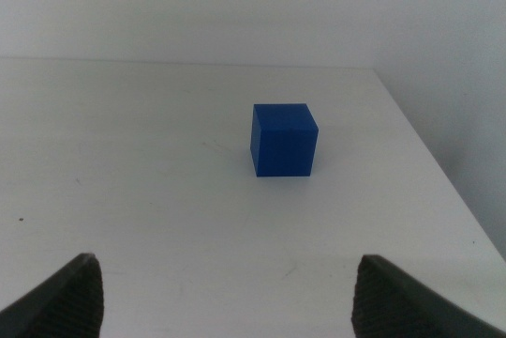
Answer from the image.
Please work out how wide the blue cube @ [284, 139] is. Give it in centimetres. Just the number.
6.0
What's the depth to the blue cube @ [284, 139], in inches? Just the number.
14.8
